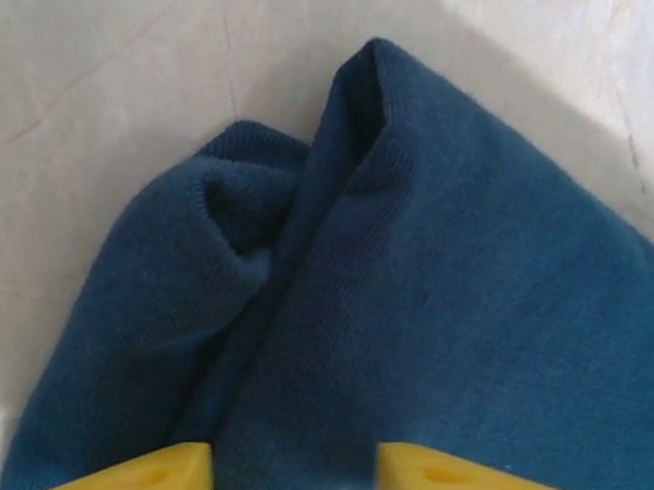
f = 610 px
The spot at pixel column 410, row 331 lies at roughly 103 mm from the camera.
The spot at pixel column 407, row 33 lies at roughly 110 mm from the camera.
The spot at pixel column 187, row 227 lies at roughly 87 mm from the camera.
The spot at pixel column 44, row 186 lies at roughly 89 mm from the camera.
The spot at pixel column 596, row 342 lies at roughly 132 mm from the camera.
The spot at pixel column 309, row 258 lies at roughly 96 mm from the camera.
